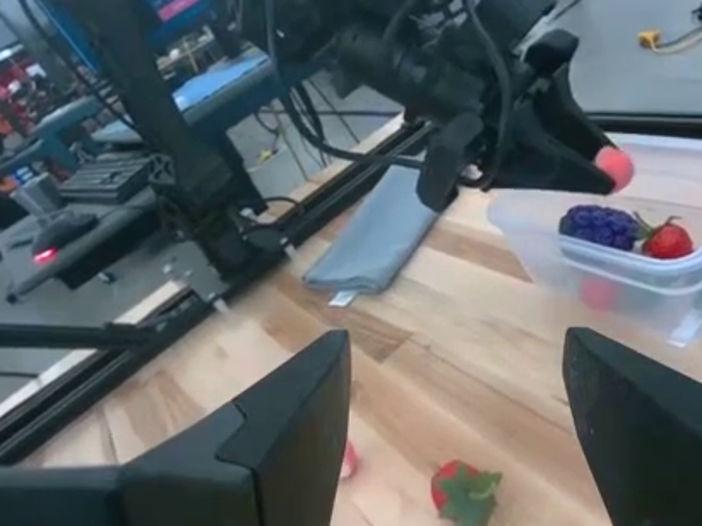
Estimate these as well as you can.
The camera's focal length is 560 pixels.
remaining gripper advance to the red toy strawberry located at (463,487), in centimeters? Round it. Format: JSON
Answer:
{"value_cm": 15}
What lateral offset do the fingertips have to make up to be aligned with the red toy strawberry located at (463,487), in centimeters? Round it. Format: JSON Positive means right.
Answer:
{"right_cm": 2}
